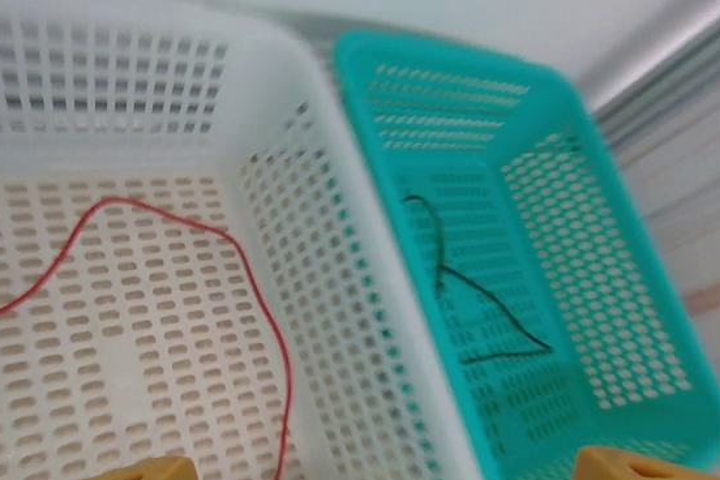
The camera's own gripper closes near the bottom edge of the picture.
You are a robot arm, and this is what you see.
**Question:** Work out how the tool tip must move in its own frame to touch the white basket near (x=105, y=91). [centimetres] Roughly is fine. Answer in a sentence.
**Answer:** Move 16 centimeters to the left, 5 centimeters up and 23 centimeters forward.

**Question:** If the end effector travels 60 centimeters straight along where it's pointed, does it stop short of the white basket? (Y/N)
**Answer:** N

